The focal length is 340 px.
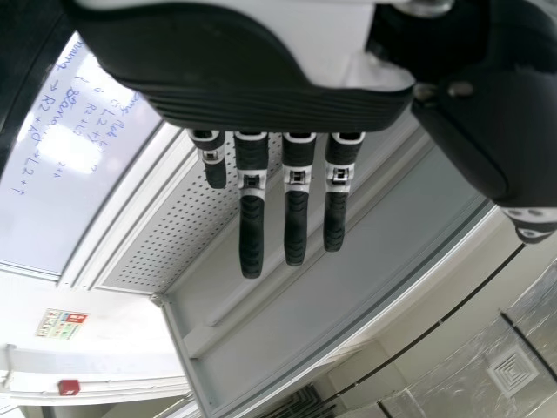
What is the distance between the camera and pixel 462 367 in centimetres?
203.1

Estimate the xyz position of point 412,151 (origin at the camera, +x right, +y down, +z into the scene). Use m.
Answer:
(0.285, -0.108, 0.731)

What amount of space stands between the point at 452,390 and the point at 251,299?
6.840 feet

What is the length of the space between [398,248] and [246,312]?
0.366 meters

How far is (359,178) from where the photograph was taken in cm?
72.1

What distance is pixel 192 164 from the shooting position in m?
0.684

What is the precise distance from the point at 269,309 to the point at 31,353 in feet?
2.937

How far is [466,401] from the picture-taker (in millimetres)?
1885

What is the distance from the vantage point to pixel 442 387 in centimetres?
202.8

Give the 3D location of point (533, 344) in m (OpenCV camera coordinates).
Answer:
(1.717, 1.011, 1.836)

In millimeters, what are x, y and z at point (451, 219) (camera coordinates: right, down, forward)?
(331, 40, 632)

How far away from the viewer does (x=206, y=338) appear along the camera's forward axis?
2.580 ft

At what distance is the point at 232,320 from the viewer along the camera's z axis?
0.760 meters

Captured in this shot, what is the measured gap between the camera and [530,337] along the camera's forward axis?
73.86 inches

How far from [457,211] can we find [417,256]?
124mm

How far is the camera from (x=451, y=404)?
1935mm
